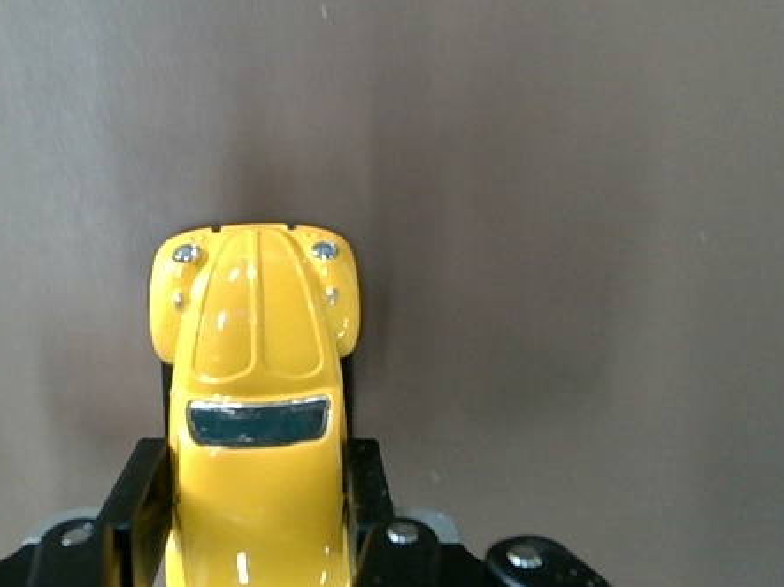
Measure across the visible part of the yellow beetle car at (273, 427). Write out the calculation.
Actual size ≈ 3.7 cm
Edge pixels: (169, 427), (345, 427)
Size in the image = 345 - 169 = 176 px
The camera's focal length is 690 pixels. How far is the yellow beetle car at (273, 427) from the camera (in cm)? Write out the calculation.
Distance = focal length · actual size / size in the image = 690 · 3.7 / 176 = 14.5 cm
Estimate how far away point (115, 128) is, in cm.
16.3
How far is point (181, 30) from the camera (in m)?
0.16
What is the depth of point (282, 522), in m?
0.14
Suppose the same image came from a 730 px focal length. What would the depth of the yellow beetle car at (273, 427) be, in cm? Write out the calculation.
Distance = focal length · actual size / size in the image = 730 · 3.7 / 176 = 15.3 cm
